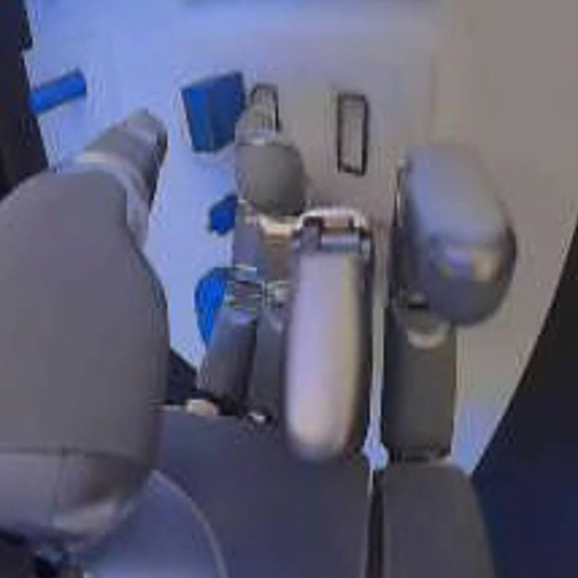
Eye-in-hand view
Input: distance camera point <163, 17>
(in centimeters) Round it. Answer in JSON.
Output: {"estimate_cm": 15}
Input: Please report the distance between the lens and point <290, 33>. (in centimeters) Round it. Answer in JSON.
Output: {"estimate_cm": 12}
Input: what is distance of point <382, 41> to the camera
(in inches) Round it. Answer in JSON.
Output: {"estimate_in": 4}
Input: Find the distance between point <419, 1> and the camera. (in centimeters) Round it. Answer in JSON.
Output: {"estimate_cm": 10}
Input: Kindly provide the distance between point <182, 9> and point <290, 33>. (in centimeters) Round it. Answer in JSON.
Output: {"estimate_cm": 6}
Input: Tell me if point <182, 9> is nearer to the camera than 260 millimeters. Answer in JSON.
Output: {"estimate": true}
